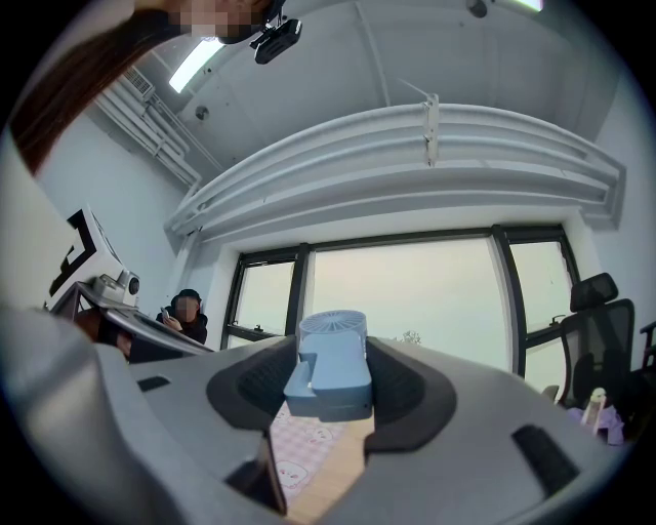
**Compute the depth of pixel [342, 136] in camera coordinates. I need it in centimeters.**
~70.3 cm

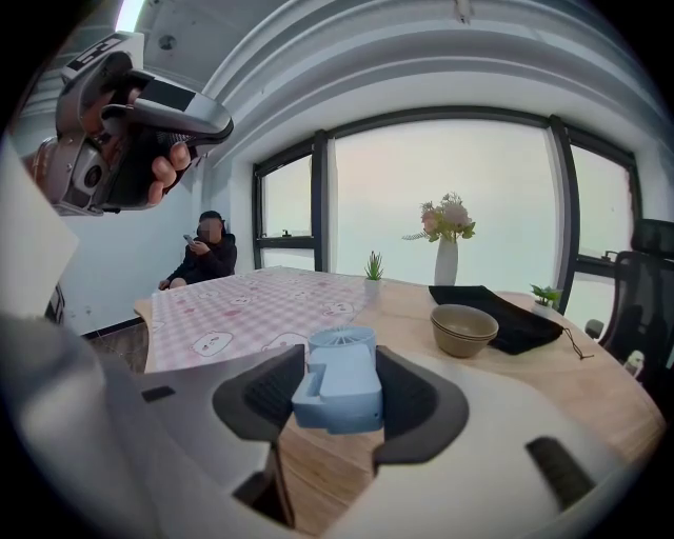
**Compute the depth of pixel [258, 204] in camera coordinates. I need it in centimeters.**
~159.8 cm

